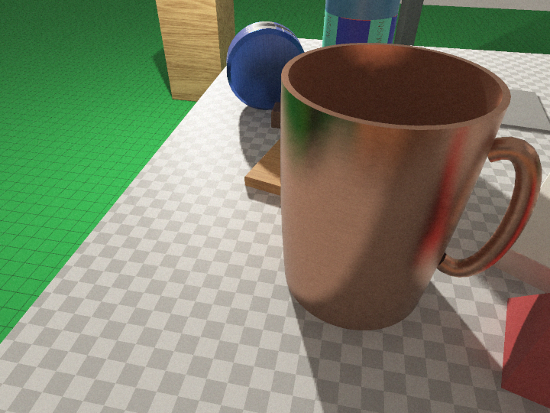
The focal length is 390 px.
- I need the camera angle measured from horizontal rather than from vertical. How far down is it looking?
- 40°
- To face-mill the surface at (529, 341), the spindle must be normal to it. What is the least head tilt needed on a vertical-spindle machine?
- 90°
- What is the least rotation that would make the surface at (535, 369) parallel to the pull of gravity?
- 0°
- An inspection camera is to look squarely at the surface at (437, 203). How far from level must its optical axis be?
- 1°
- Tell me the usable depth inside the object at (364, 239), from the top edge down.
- 126 mm
